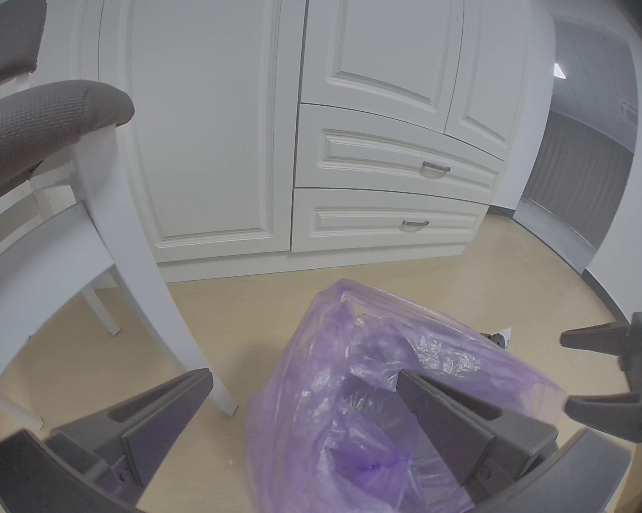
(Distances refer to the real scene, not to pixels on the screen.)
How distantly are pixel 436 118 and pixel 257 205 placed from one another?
513mm

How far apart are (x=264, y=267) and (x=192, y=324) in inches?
9.96

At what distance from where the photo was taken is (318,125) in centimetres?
39.1

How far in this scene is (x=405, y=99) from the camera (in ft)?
1.308

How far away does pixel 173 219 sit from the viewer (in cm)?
40.7

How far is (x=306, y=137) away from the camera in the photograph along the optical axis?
0.401 meters

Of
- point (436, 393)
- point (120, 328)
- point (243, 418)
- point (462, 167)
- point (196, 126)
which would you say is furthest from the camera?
point (462, 167)

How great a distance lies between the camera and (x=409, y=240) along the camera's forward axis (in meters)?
0.683

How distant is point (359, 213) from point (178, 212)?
0.457 meters

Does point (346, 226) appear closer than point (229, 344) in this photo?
No

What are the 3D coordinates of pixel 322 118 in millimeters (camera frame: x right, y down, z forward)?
(8, -289, 384)

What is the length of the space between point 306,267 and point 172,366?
17.66 inches

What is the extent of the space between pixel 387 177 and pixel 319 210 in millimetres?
199

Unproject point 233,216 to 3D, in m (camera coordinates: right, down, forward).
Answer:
(-0.206, -0.097, 0.456)

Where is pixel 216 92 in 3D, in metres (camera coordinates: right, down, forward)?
(-0.186, -0.311, 0.294)

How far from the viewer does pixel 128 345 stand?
0.330 metres

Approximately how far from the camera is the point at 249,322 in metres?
0.457

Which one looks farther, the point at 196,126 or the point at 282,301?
the point at 282,301

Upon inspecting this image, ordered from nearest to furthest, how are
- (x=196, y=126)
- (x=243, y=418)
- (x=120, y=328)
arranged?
(x=243, y=418) → (x=196, y=126) → (x=120, y=328)

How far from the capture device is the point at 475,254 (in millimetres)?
906

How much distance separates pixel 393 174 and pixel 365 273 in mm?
316

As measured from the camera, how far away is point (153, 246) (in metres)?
0.422
